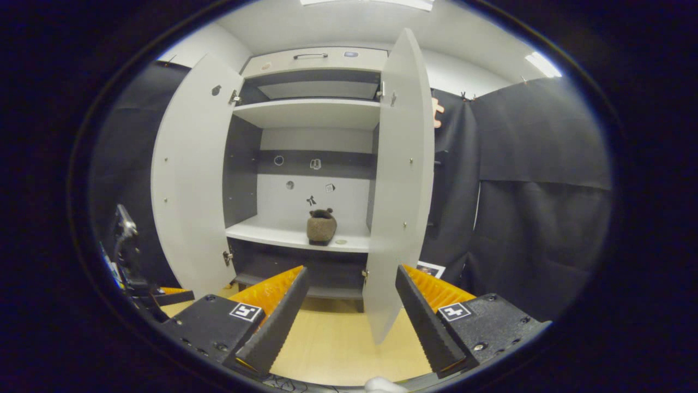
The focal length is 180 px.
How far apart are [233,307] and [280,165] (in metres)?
0.723

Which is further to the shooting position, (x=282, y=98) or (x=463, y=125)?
(x=463, y=125)

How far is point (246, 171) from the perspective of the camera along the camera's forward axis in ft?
1.948

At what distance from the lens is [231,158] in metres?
0.466

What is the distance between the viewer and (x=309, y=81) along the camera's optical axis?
18.83 inches

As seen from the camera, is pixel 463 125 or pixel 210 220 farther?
pixel 463 125

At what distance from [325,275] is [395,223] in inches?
17.37

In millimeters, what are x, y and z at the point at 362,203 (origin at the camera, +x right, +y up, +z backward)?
(54, -14, -745)

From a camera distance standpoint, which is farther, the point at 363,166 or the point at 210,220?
the point at 363,166

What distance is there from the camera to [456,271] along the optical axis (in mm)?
1036

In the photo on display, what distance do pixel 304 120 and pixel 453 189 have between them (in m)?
0.966

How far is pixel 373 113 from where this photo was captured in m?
0.484

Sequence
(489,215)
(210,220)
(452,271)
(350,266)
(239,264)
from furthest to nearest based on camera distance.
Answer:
(452,271), (489,215), (350,266), (239,264), (210,220)

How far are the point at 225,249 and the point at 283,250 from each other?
1.053 ft

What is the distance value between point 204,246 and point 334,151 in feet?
2.056

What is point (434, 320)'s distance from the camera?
63 millimetres

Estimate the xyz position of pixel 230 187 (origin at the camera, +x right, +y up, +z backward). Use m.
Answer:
(-0.404, 0.049, -0.486)

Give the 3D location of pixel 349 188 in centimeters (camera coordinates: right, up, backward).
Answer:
(-0.2, 5.9, -73.3)

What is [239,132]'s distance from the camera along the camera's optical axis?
476mm

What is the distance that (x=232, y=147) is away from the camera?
45.5 cm

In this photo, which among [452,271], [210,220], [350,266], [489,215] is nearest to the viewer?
[210,220]

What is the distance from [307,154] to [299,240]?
1.370 feet

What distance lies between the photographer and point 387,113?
0.345 m
